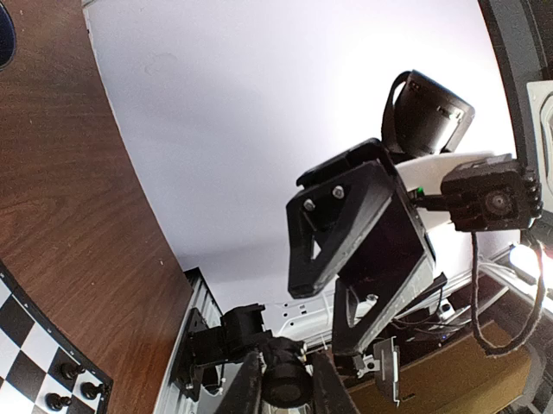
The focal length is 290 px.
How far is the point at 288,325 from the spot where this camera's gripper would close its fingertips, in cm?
35.8

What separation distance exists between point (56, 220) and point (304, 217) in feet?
0.94

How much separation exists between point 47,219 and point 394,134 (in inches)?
14.09

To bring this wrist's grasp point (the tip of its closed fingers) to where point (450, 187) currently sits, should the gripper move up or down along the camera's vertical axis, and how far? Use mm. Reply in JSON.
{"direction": "up", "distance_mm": 68}

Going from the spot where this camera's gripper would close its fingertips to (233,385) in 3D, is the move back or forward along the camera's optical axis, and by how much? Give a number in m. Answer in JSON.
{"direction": "back", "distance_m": 0.022}

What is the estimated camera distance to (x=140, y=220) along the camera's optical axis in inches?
18.86

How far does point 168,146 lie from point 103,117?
0.15 meters

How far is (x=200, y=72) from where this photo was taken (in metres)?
0.54

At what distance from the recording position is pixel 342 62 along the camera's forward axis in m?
0.56

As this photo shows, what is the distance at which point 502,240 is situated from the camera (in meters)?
0.71

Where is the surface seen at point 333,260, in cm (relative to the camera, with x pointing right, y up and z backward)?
(2.1, -2.0, -12.3)

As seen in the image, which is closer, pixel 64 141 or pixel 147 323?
pixel 64 141

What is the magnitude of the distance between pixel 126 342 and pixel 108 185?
24.3 centimetres

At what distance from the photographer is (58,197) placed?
277 mm

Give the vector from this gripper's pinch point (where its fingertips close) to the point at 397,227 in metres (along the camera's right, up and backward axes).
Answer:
(0.065, 0.046, -0.070)

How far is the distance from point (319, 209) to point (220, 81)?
48.7 cm

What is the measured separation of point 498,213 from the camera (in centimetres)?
12.5

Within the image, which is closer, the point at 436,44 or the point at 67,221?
the point at 67,221

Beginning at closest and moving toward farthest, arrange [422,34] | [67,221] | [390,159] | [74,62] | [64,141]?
[390,159] < [67,221] < [64,141] < [74,62] < [422,34]

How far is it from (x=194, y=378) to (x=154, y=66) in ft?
1.99

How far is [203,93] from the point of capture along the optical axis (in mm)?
548

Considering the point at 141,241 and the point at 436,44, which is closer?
the point at 141,241

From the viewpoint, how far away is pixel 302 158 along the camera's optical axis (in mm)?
604

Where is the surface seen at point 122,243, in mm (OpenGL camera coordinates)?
(-246, -43, -394)

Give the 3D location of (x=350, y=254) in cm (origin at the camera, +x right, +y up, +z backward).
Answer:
(3.0, -1.7, -12.8)

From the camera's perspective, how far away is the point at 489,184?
4.78 inches

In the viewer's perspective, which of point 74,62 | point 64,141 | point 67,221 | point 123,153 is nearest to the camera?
point 67,221
